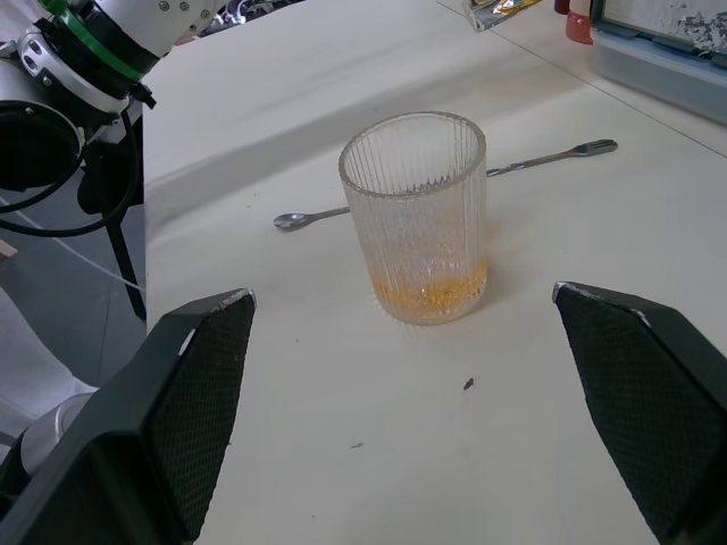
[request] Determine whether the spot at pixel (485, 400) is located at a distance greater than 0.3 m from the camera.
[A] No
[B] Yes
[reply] A
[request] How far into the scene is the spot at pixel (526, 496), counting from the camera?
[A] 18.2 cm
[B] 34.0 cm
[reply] A
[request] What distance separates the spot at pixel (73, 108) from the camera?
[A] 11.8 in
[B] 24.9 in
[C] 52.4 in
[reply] A
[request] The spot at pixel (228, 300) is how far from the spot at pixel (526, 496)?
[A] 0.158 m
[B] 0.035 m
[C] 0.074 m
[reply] A
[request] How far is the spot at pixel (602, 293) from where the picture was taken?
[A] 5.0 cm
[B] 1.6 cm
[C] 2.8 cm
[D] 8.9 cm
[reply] D
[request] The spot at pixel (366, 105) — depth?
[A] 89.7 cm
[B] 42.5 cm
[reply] B
